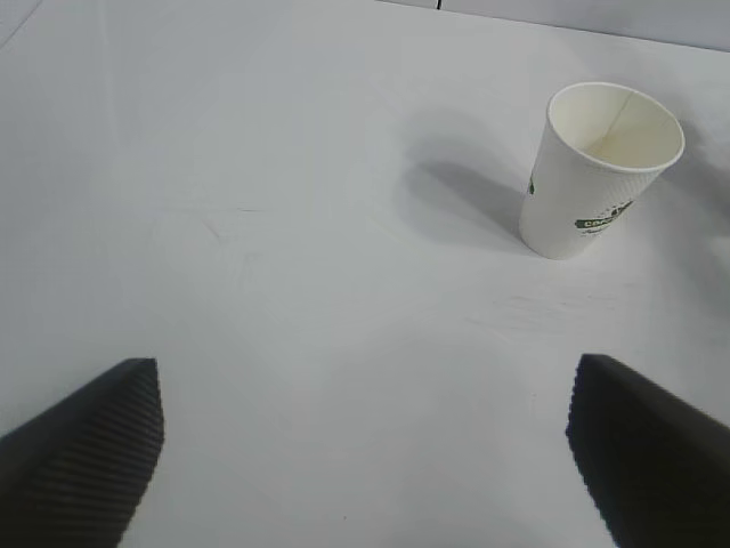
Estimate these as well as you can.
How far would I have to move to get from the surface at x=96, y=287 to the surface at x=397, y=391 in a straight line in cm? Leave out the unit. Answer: 22.5
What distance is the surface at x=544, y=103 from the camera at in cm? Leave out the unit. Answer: 61.7
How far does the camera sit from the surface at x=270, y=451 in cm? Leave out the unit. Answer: 36.1
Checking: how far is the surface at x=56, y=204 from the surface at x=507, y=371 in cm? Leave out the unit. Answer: 36.3
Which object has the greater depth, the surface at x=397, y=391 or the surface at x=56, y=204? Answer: surface at x=56, y=204
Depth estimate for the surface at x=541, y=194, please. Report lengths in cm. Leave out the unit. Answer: 43.8
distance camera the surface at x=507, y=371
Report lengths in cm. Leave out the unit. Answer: 41.0
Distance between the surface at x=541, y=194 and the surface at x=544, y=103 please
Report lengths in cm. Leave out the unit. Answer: 21.9
